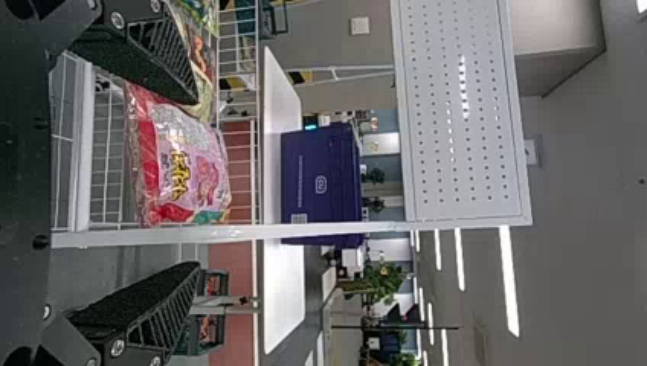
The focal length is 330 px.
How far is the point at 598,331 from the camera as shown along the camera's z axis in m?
2.254

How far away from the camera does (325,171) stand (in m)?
1.403

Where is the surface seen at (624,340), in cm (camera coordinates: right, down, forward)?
(182.5, 98.2, 203.1)

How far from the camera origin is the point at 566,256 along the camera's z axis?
8.488ft

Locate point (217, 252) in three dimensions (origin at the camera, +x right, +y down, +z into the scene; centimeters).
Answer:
(-68.2, 43.6, 203.2)

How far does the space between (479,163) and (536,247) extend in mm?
3110

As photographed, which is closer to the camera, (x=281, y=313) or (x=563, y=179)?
(x=281, y=313)

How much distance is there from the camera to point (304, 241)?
4.514ft

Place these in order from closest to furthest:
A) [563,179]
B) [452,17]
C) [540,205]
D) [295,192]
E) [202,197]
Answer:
1. [202,197]
2. [452,17]
3. [295,192]
4. [563,179]
5. [540,205]

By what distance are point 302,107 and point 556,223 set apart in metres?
2.375

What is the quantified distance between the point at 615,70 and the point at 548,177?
3.380ft

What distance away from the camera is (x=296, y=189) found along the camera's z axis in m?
1.424

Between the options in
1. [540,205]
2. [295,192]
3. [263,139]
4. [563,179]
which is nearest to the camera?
[263,139]

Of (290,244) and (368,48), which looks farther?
(368,48)

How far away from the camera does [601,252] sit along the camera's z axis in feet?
7.189

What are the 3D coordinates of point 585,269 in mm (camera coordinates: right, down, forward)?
(1852, 633, 2367)

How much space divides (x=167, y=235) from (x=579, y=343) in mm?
3213

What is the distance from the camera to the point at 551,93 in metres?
2.704

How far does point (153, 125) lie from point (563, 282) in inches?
126.56

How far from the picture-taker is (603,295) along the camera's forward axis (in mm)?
2195

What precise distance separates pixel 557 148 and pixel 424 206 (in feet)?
8.967

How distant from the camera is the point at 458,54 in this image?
1.828 ft
